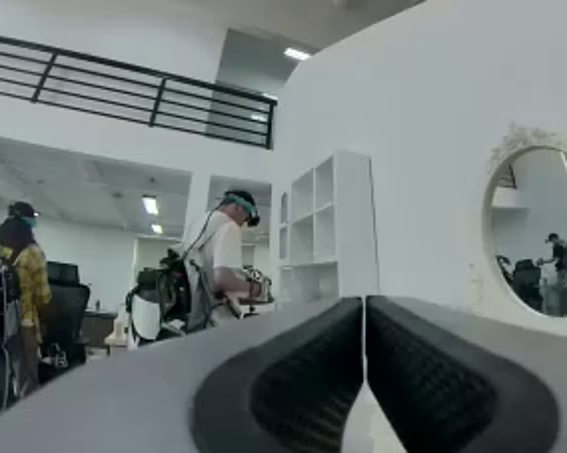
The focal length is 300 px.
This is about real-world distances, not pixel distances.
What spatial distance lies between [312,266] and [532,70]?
69.24 inches

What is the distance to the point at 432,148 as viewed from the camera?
1.247m

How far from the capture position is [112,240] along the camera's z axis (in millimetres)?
5713

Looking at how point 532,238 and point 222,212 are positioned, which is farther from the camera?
point 222,212

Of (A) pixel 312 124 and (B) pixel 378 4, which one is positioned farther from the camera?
(B) pixel 378 4

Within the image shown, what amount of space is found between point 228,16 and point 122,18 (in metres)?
1.555

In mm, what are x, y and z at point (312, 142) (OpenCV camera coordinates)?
(244, -744, 2623)

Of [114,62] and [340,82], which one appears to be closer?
[340,82]

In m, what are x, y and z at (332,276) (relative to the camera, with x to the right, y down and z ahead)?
(0.327, 0.351, 2.106)

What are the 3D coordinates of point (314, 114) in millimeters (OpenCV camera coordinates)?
(262, -1026, 2645)

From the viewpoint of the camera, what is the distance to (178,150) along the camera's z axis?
3.523 meters

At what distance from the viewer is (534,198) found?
813 mm

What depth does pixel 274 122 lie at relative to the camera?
155.04 inches

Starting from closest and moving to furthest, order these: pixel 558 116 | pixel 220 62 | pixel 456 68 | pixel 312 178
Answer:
pixel 558 116
pixel 456 68
pixel 312 178
pixel 220 62

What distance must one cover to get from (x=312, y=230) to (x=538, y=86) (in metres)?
1.589

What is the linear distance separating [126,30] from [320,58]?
2.917 meters

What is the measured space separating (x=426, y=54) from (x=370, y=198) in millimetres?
889

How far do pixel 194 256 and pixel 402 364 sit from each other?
154.0 centimetres

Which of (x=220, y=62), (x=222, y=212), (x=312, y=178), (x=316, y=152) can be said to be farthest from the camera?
(x=220, y=62)

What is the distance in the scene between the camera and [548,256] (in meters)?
0.770

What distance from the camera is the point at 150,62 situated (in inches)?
142.34

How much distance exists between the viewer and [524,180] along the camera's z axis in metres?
0.842

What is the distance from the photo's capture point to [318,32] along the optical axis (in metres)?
4.323
